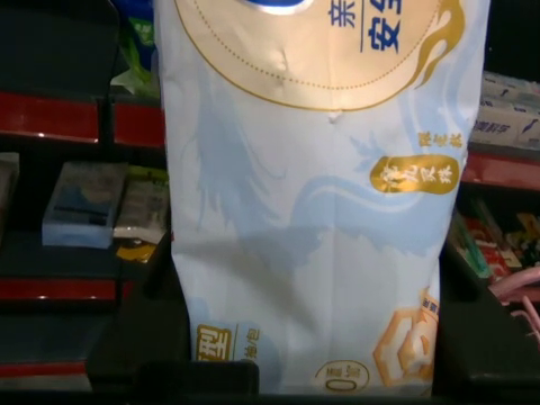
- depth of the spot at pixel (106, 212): 70 centimeters
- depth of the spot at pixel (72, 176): 73 centimeters
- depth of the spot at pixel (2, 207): 66 centimeters
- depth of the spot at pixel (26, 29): 40 centimeters
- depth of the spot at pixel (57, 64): 38 centimeters
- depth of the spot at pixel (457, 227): 93 centimeters
